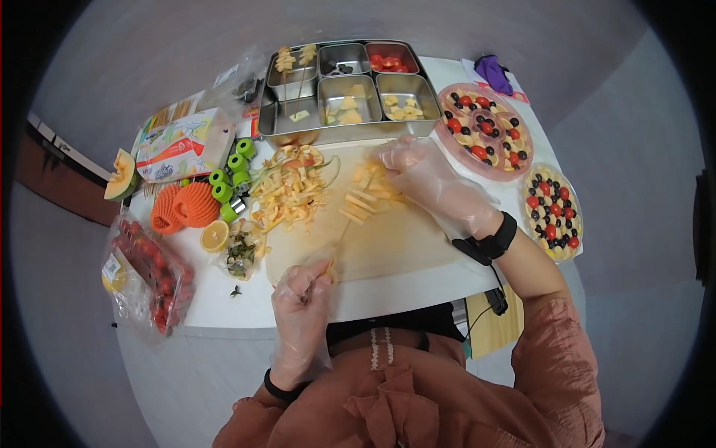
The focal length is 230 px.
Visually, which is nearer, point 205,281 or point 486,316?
point 205,281

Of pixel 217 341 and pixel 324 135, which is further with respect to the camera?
pixel 217 341

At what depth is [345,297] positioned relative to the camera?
346 mm

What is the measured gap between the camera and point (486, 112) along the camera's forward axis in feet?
1.40

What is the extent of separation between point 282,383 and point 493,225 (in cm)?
34.2

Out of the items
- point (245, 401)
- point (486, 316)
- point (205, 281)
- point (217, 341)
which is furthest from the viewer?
point (217, 341)

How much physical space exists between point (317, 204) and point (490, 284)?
1.110 ft

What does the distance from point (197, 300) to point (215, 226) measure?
14.2cm

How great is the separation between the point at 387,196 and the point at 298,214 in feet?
0.47

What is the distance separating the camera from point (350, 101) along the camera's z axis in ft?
1.37

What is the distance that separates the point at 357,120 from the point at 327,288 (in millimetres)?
306

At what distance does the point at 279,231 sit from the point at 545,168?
58.8cm

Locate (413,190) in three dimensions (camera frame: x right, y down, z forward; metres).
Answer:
(0.067, -0.047, 0.283)

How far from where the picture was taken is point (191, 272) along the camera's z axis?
0.33 metres

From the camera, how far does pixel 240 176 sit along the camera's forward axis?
362mm

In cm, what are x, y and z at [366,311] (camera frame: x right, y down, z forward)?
(0.8, 13.2, 35.0)

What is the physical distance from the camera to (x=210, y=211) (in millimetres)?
326

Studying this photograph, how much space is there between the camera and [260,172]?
1.235ft

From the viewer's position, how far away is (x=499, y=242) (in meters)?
0.24

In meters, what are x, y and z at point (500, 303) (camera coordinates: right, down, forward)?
(0.460, 0.247, 0.627)

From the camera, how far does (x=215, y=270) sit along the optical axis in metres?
0.34

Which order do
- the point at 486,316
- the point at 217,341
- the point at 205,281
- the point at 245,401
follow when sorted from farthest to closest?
the point at 217,341 → the point at 486,316 → the point at 205,281 → the point at 245,401
